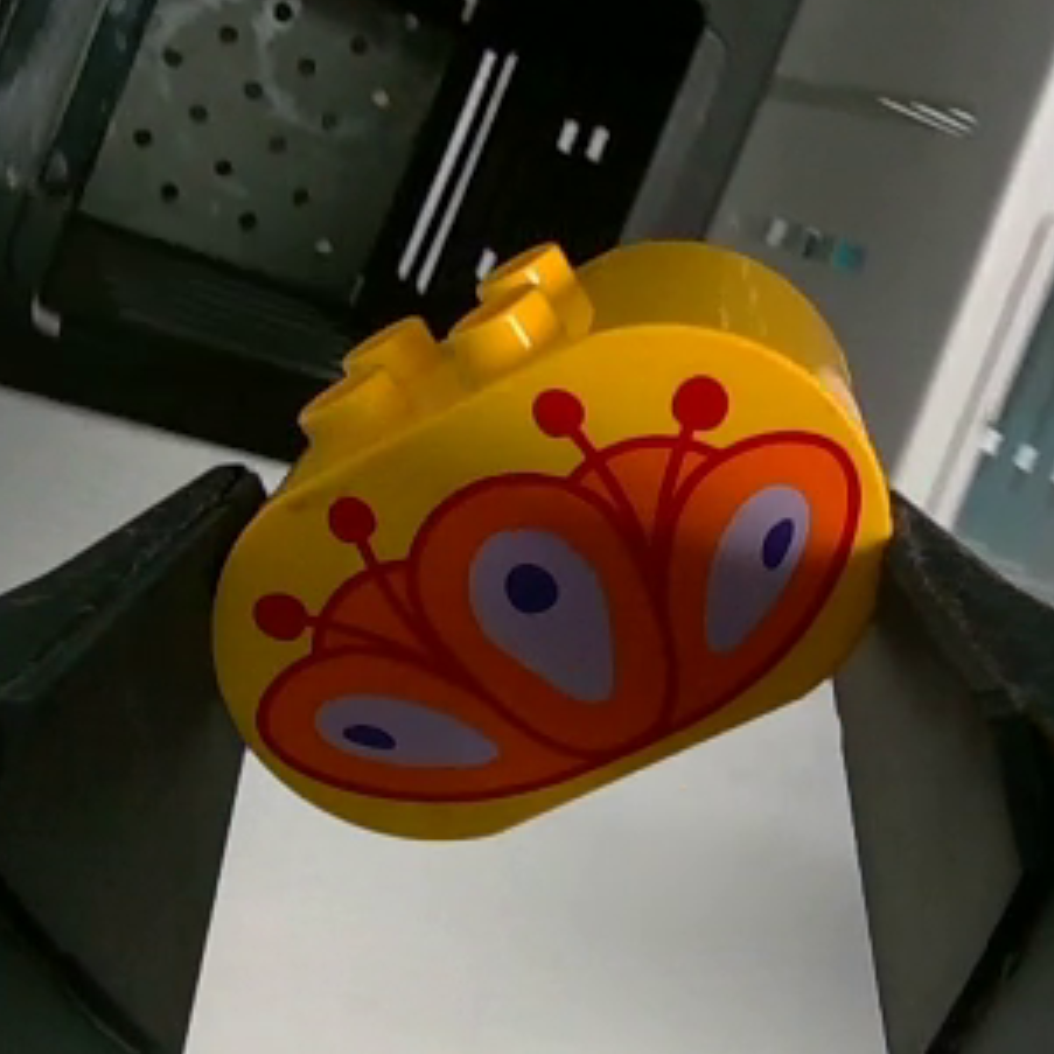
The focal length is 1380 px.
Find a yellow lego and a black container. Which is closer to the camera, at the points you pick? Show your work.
Yellow lego: at (572, 537), depth ≈ 11.7 cm
Black container: at (190, 134), depth ≈ 28.4 cm
Compare the depths: 11.7 < 28.4
Answer: yellow lego
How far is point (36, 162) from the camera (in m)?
0.174
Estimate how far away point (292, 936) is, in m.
0.368
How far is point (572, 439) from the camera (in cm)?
11.3
